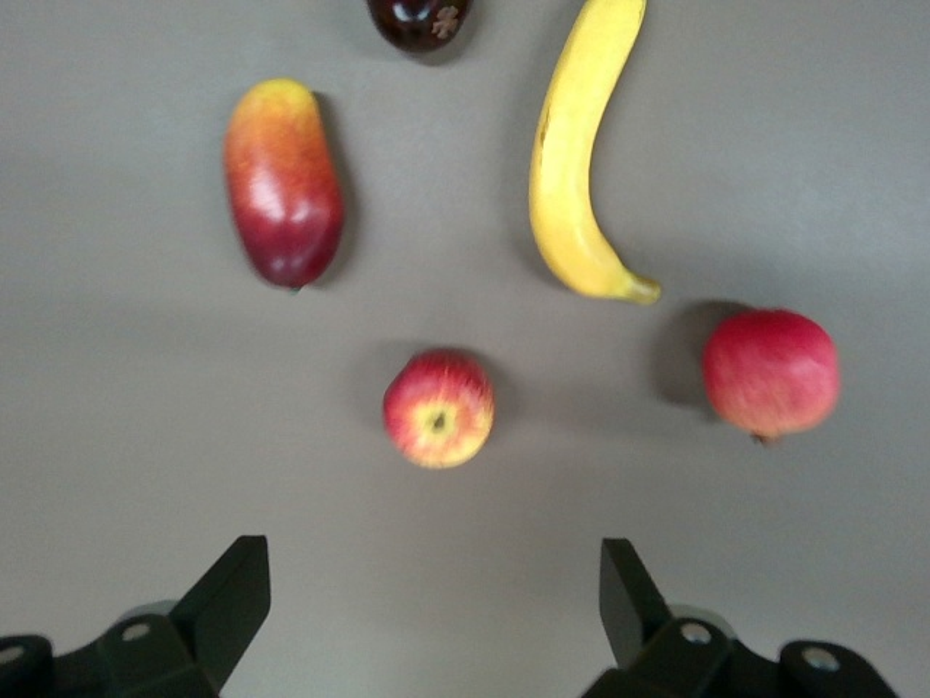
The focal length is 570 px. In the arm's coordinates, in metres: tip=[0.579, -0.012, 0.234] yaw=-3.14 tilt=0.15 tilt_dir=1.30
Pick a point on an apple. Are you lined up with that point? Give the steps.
Apple: pixel (438, 409)
Spot straight below the gripper: (464, 386)
Offset right in the picture ~ -0.016 m
Offset up in the picture ~ -0.013 m
Picture right, in the arm's axes = (cos(yaw), sin(yaw)) = (cos(-3.14), sin(-3.14)) = (-1.000, -0.002)
Picture up, in the arm's axes = (-sin(yaw), cos(yaw)) = (0.002, -1.000)
Move = offset right * picture right + offset up * picture up = -0.016 * (-1.000, -0.002) + (-0.013) * (0.002, -1.000) = (0.016, 0.013) m
New position = tip + move = (0.579, -0.012) + (0.016, 0.013) = (0.595, 0.001) m
Length of the move = sqrt(0.016**2 + 0.013**2) = 0.021 m
Lined up (within 0.02 m)? 0.021 >= 0.02, so no
